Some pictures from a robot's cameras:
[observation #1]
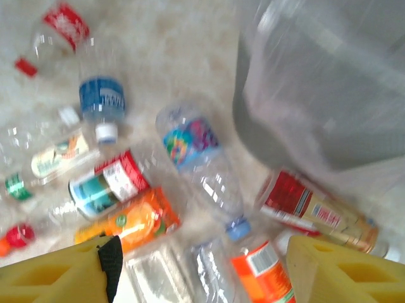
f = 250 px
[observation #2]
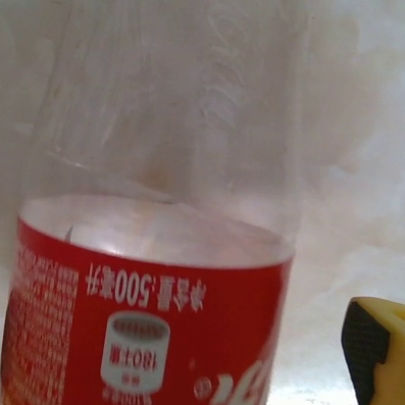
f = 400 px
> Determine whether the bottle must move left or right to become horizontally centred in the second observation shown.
right
